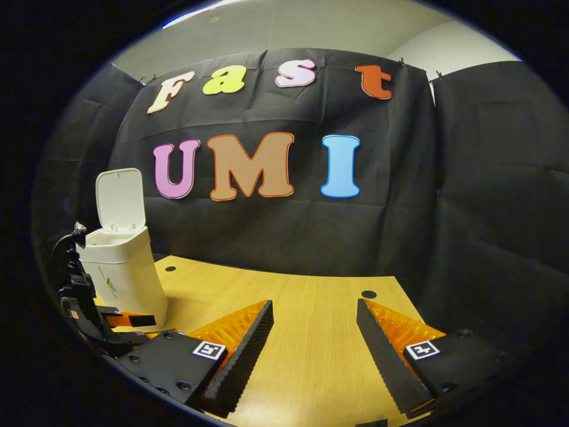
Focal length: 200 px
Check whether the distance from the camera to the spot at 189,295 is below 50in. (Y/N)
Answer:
Y.
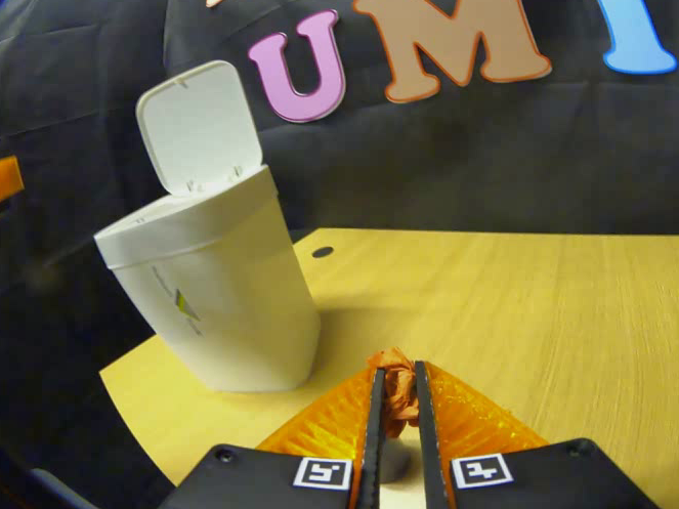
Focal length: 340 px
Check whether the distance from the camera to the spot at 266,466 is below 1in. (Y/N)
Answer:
N.
